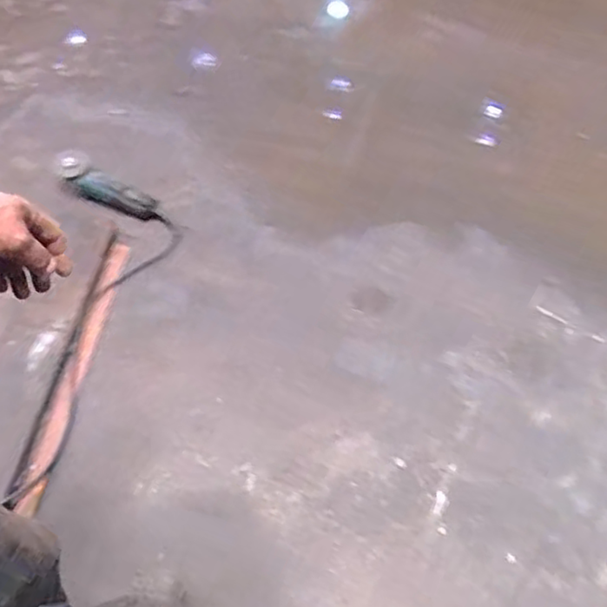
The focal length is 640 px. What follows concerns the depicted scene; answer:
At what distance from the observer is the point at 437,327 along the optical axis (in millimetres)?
1485

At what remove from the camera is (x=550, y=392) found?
55.01 inches

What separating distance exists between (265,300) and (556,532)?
792mm

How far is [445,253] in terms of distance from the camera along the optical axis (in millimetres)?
1544

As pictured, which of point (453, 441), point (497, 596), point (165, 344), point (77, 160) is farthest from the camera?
point (77, 160)

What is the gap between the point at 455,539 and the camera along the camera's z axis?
1229 mm

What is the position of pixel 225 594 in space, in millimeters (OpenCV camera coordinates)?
(-144, 535, 1207)

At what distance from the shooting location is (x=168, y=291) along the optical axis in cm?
158.5

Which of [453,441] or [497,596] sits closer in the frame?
[497,596]

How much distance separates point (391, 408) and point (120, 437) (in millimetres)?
578

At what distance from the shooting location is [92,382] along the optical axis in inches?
57.16

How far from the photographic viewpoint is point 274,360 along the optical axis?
1465 mm

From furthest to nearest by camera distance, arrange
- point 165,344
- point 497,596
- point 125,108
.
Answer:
point 125,108 → point 165,344 → point 497,596

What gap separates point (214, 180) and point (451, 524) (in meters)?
1.05

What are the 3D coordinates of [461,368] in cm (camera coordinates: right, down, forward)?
(35.1, 14.4, 143.7)

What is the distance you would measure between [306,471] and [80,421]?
497mm

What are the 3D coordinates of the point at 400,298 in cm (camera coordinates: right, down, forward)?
(23.0, -1.3, 152.4)

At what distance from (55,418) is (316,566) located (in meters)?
0.63

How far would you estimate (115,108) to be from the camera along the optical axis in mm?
2015

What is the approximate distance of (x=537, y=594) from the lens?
118.7 cm

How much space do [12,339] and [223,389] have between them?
0.49m

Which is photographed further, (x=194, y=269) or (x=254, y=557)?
(x=194, y=269)

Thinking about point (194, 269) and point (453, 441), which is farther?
point (194, 269)
